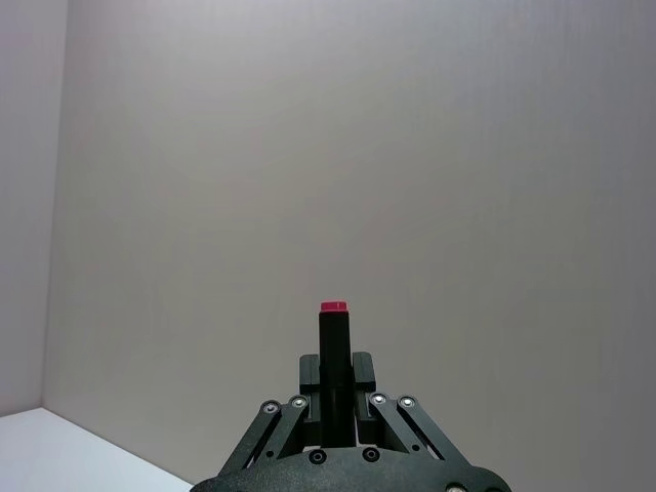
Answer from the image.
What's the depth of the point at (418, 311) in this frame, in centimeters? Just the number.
38.0
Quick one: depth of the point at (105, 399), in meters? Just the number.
0.629
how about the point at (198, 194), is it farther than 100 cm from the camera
No.
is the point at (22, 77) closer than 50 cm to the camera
No.
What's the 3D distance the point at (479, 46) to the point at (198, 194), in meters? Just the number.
0.372
